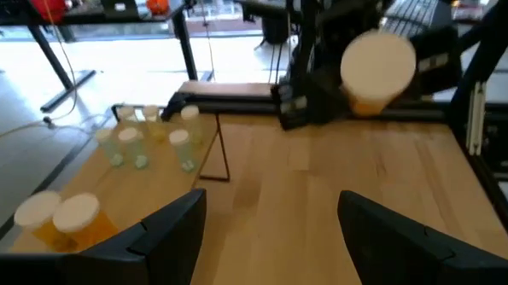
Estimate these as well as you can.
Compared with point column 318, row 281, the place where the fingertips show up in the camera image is higher.
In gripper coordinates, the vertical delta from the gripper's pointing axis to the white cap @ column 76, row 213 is 0.100 m down.
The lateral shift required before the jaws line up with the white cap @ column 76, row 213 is 0.192 m to the left.
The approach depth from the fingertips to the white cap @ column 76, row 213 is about 0.154 m.
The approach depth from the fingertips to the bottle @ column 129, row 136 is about 0.275 m.
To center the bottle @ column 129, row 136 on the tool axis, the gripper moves 0.177 m to the left and 0.049 m down.
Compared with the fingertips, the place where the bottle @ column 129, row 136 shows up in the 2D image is higher.
